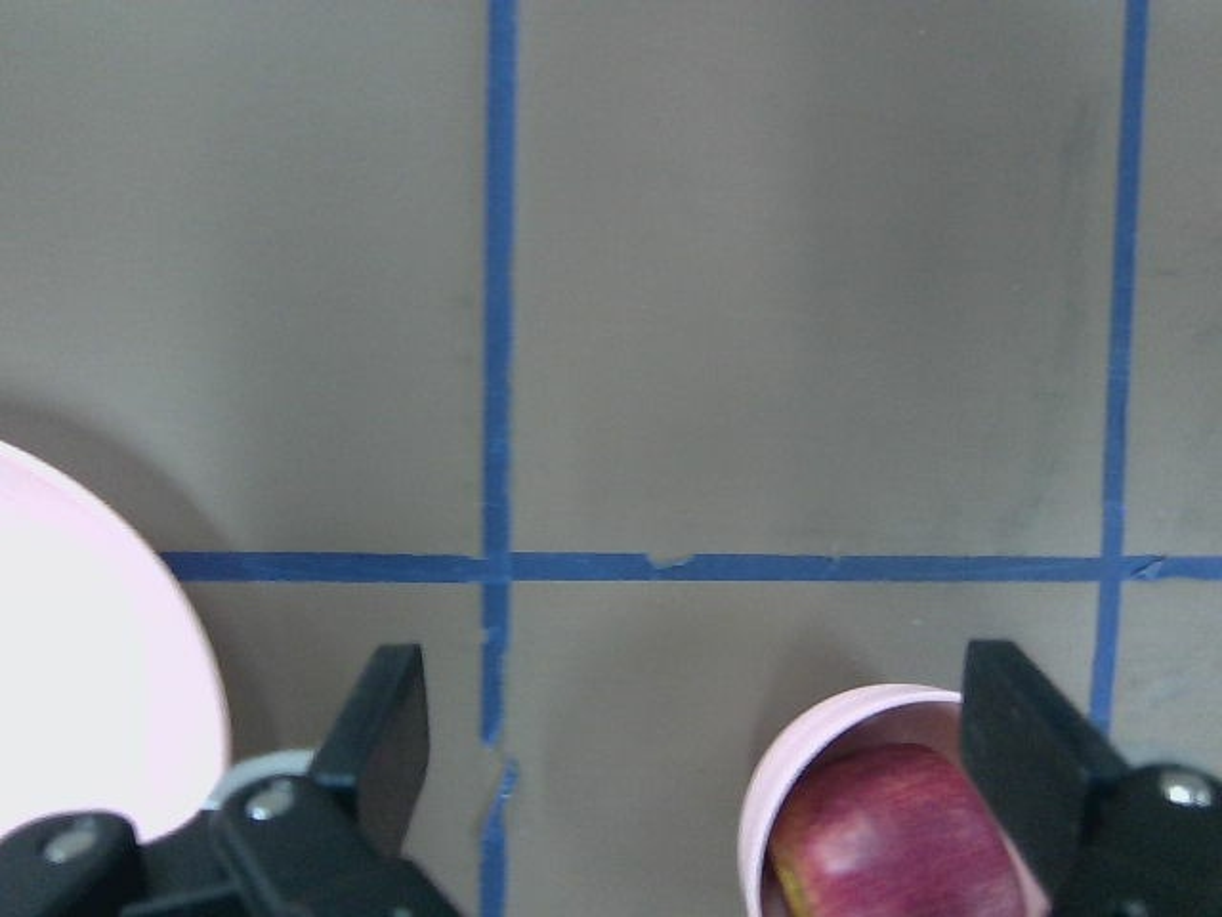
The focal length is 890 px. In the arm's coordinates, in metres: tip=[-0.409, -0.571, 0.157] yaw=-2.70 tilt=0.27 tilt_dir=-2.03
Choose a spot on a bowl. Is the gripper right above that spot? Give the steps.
Bowl: at (875, 715)
Going straight down, the gripper lands at: (575, 549)
Error right in the image ≈ 0.104 m
Error up in the image ≈ -0.061 m
Image right, in the arm's axes = (cos(yaw), sin(yaw)) = (cos(-2.70), sin(-2.70)) = (-0.904, -0.427)
Image up, in the arm's axes = (-sin(yaw), cos(yaw)) = (0.427, -0.904)
Move = error right * image right + error up * image up = 0.104 * (-0.904, -0.427) + (-0.061) * (0.427, -0.904) = (-0.120, 0.011) m
Target = tip + move = (-0.409, -0.571) + (-0.120, 0.011) = (-0.529, -0.560) m
Length of the move = sqrt((-0.120)^2 + 0.011^2) = 0.121 m
Lined up (within 0.02 m)? 0.121 >= 0.02, so no
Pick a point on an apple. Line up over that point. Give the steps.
Apple: at (884, 831)
Going straight down, the gripper lands at: (575, 549)
Error right in the image ≈ 0.092 m
Error up in the image ≈ -0.089 m
Image right, in the arm's axes = (cos(yaw), sin(yaw)) = (cos(-2.70), sin(-2.70)) = (-0.904, -0.427)
Image up, in the arm's axes = (-sin(yaw), cos(yaw)) = (0.427, -0.904)
Move = error right * image right + error up * image up = 0.092 * (-0.904, -0.427) + (-0.089) * (0.427, -0.904) = (-0.121, 0.041) m
Target = tip + move = (-0.409, -0.571) + (-0.121, 0.041) = (-0.530, -0.530) m
Length of the move = sqrt((-0.121)^2 + 0.041^2) = 0.128 m
Lined up to begin with (within 0.02 m)? 0.128 >= 0.02, so no
